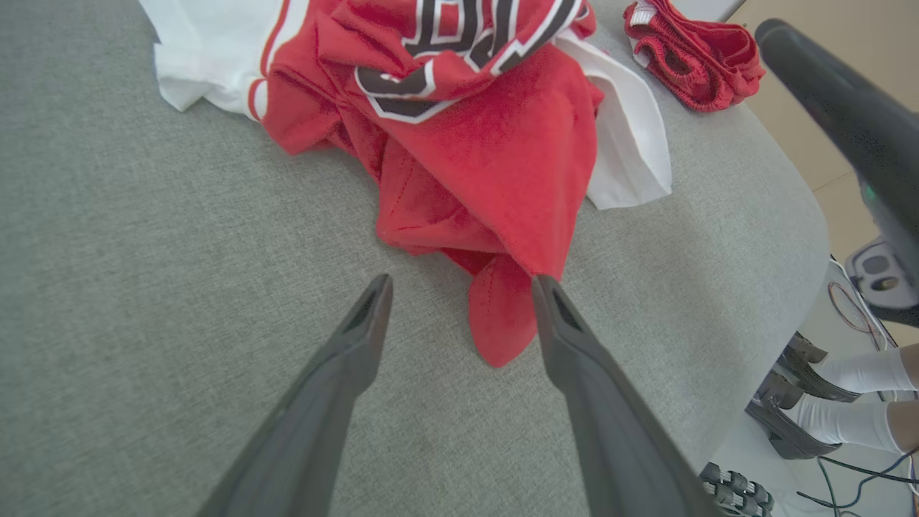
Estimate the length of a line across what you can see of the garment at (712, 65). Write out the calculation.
Physical size ≈ 13.2 cm
Opposite edges: (628, 35), (758, 82)
Size in pixels = √((758 − 628)² + (82 − 35)²) = 138 px
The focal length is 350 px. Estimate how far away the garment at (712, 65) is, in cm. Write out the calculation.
Distance from the camera = focal length × physical size ÷ size in pixels = 350 × 13.2 ÷ 138 = 33.5 cm
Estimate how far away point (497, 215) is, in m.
0.11
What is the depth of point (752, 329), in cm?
24.1
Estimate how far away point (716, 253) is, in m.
0.25
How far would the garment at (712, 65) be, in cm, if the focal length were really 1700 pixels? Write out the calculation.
Distance from the camera = focal length × physical size ÷ size in pixels = 1700 × 13.2 ÷ 138 = 162.6 cm
